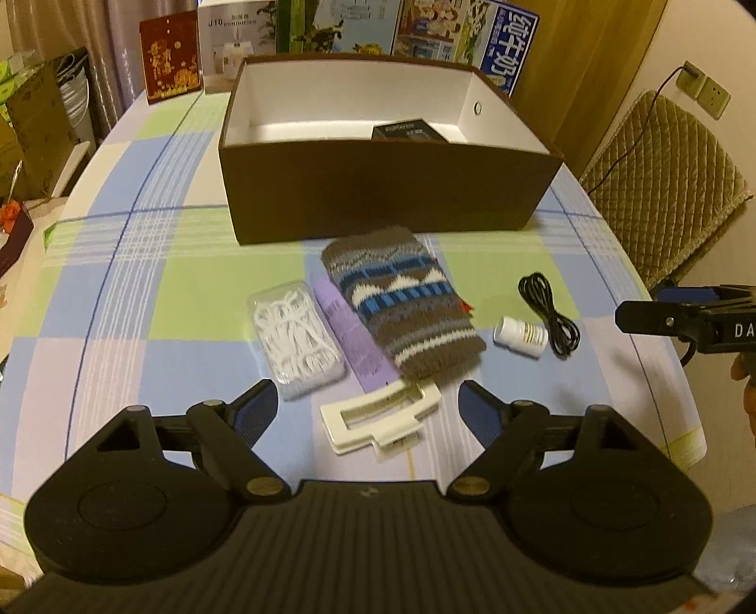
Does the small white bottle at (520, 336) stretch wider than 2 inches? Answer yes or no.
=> no
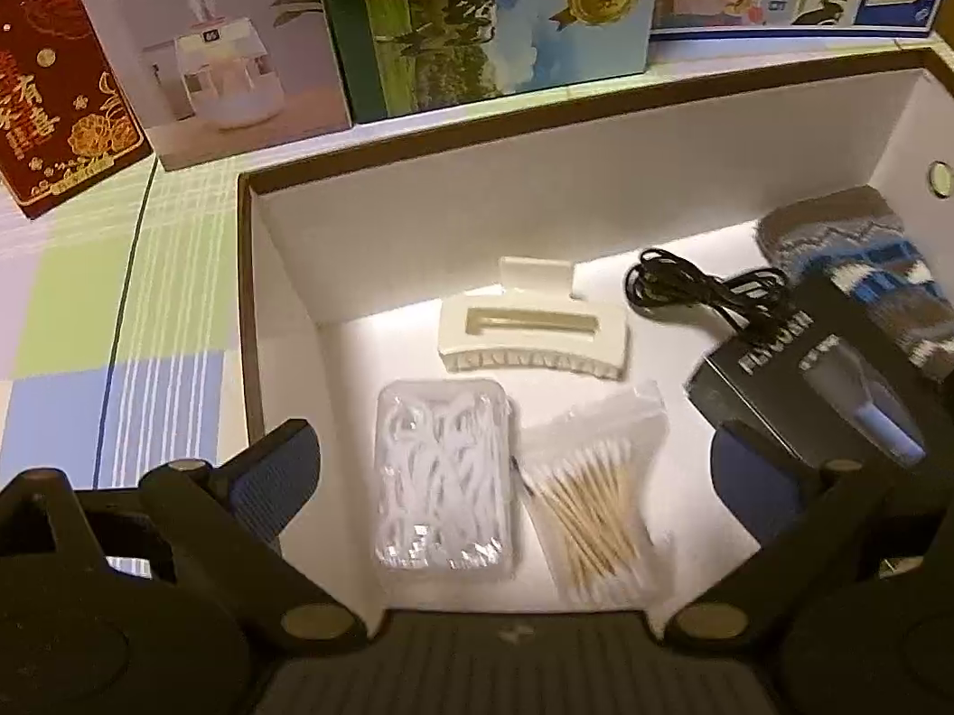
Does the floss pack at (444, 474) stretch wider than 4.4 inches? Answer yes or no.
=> no
